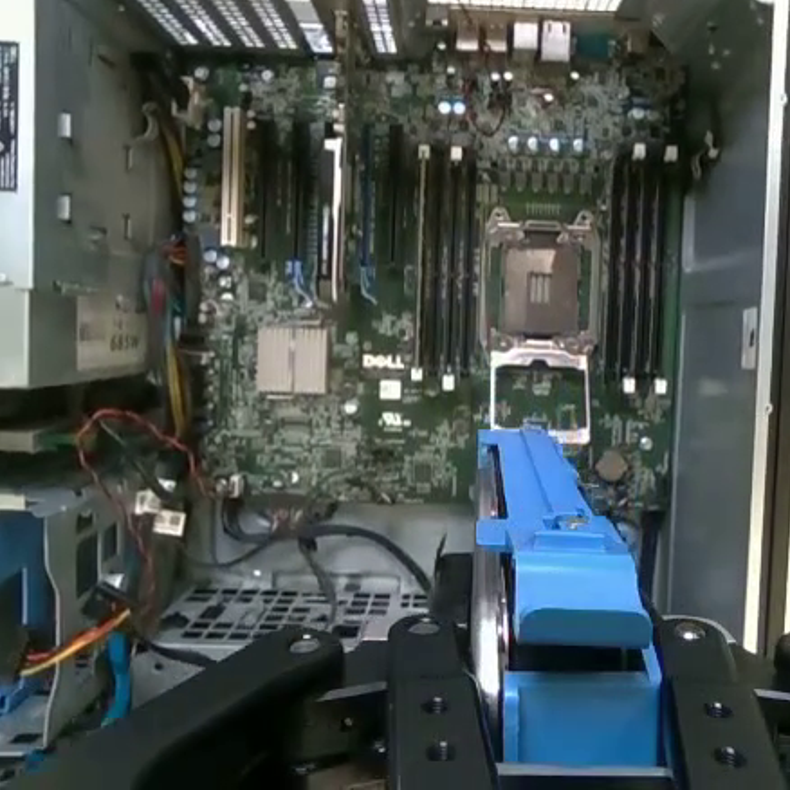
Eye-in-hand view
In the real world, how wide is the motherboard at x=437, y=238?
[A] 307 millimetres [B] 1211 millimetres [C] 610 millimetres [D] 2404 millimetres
[A]
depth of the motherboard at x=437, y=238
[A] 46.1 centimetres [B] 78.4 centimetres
[A]
